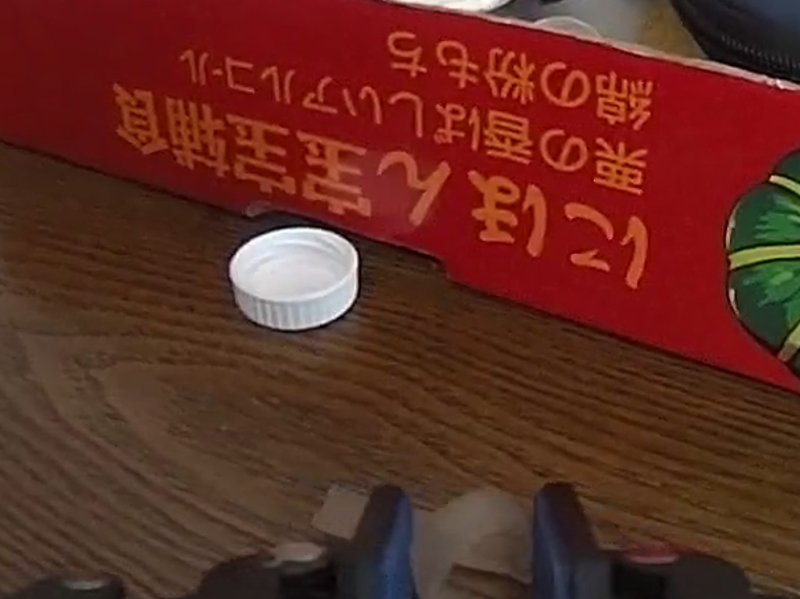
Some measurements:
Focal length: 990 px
Q1. in the photo, does the white bottle cap seen at (295,279) have to go down or up to get to the pale translucent scrap?
A1. Down

Q2. width of the white bottle cap seen at (295,279) more than 7.2 cm? Answer yes or no.
A2. No

Q3. to bring the pale translucent scrap to the white bottle cap seen at (295,279), closer to camera or farther from camera?
A3. Farther

